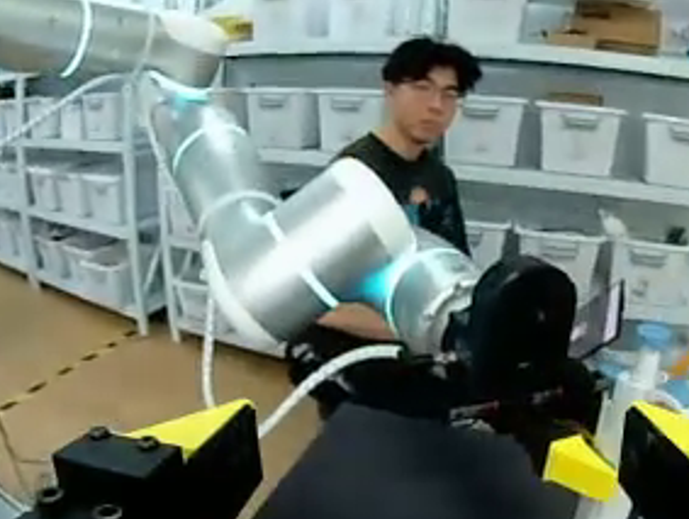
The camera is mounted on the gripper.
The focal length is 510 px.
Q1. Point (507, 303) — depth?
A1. Maybe 31 centimeters.

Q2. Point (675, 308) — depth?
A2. Maybe 150 centimeters.

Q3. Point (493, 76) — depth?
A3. Maybe 194 centimeters.

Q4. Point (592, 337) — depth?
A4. Maybe 98 centimeters.

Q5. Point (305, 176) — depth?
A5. Maybe 237 centimeters.

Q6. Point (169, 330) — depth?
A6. Maybe 258 centimeters.

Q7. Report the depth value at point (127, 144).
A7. The camera is 223 centimeters from point (127, 144).

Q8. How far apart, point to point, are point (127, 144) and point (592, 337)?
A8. They're about 211 centimeters apart.

